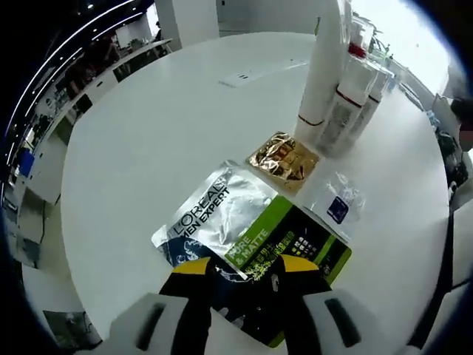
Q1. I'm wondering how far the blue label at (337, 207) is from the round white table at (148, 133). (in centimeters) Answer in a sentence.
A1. The 3D distance between the round white table and the blue label comes to 27.9 cm.

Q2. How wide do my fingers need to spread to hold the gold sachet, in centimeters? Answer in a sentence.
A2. To grasp the gold sachet, the gripper must open about 6.1 cm.

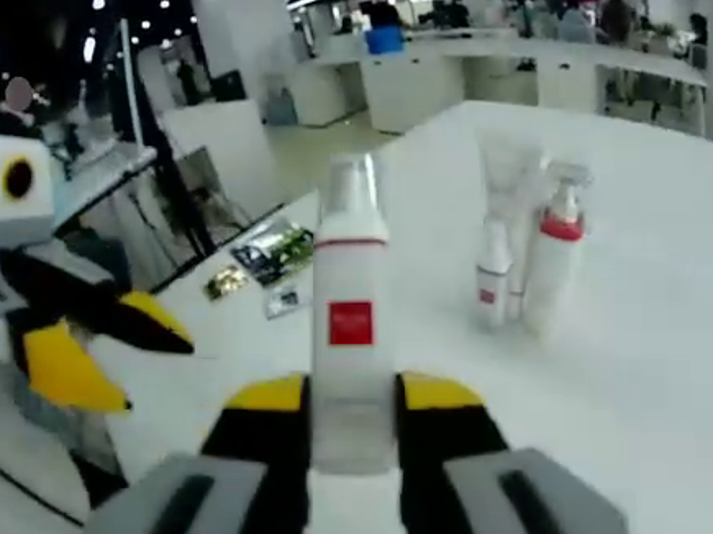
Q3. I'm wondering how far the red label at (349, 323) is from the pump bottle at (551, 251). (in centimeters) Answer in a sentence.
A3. The 3D distance between the pump bottle and the red label comes to 20.5 cm.

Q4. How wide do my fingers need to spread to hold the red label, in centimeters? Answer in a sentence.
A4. To grasp the red label, the gripper must open about 1.4 cm.

